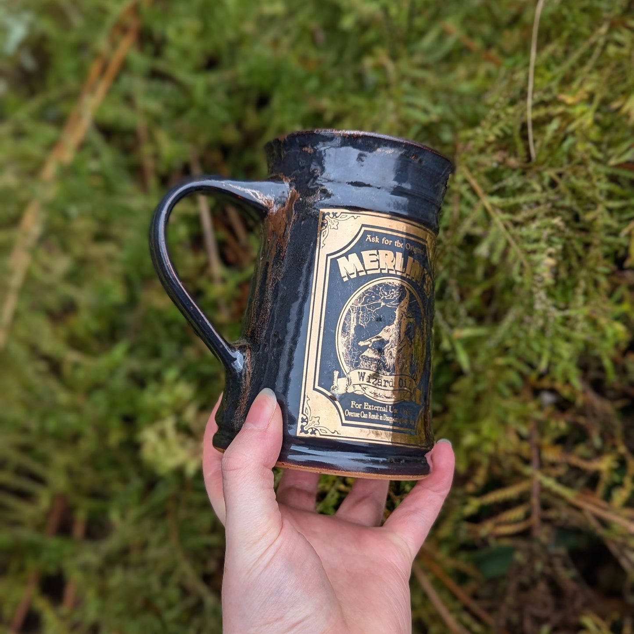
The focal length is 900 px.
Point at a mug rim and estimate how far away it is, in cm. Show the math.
Location: (364, 135)
Edge pixels: (269, 141), (449, 159)
Apparent span = sqrt((449 - 269)^2 + (159 - 141)^2) = 181 px
True span ≈ 7.4 cm
Depth = focal length * true span / apparent span = 900 * 7.4 / 181 = 36.8 cm
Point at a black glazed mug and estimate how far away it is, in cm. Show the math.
Location: (332, 300)
Edge pixels: (327, 130), (338, 472)
Apparent span = sqrt((338 - 327)^2 + (472 - 130)^2) = 342 px
True span ≈ 14.2 cm
Depth = focal length * true span / apparent span = 900 * 14.2 / 342 = 37.4 cm
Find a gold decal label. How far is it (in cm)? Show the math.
Location: (369, 331)
Edge pixels: (363, 441), (375, 213)
Apparent span = sqrt((375 - 363)^2 + (441 - 213)^2) = 228 px
True span ≈ 9.4 cm
Depth = focal length * true span / apparent span = 900 * 9.4 / 228 = 37.1 cm
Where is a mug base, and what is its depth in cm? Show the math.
Location: (352, 460)
Edge pixels: (215, 447), (428, 466)
Apparent span = sqrt((428 - 215)^2 + (466 - 447)^2) = 214 px
True span ≈ 8.6 cm
Depth = focal length * true span / apparent span = 900 * 8.6 / 214 = 36.2 cm
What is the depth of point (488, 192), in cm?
45.9
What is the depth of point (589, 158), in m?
0.45
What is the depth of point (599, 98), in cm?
44.6
